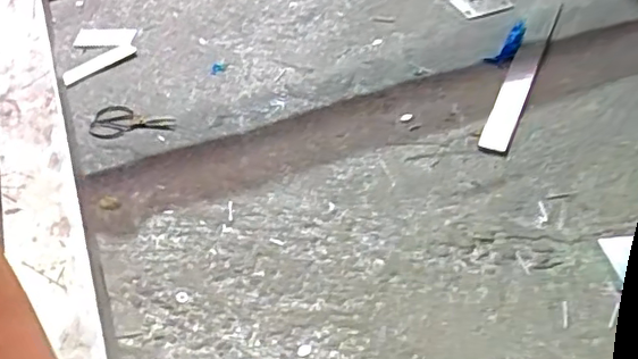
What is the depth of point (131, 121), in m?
1.45
